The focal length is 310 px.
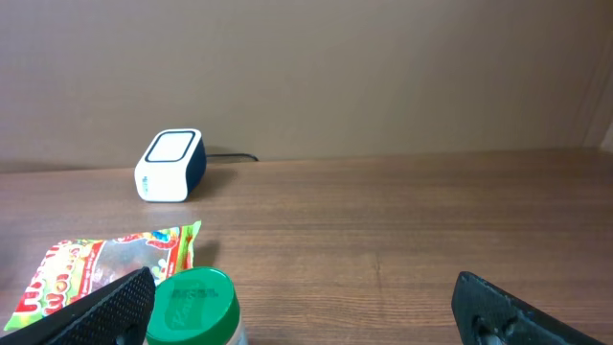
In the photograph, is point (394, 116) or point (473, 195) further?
point (394, 116)

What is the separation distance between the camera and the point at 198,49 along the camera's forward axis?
0.547m

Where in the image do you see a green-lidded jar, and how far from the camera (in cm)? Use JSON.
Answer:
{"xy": [196, 302], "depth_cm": 21.7}

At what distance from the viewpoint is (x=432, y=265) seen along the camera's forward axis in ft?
1.137

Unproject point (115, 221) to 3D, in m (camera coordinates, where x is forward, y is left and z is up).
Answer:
(0.472, 0.288, -0.077)

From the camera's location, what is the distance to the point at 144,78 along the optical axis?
57.4cm

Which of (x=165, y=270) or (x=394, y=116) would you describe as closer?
(x=165, y=270)

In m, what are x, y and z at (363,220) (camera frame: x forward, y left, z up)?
(0.432, -0.083, -0.069)

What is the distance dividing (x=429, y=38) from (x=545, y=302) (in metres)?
0.419

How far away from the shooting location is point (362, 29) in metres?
0.521

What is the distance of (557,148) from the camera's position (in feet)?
1.975

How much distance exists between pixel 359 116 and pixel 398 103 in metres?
0.075

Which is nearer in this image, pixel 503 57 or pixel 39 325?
pixel 39 325

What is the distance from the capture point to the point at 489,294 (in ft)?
0.252

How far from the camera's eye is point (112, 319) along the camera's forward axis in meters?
0.075

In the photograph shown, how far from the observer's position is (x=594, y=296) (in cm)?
29.7

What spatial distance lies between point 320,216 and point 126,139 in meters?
0.448

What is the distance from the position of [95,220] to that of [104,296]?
1.619 feet

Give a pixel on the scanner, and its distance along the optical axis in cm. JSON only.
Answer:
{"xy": [171, 164], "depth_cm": 50.0}
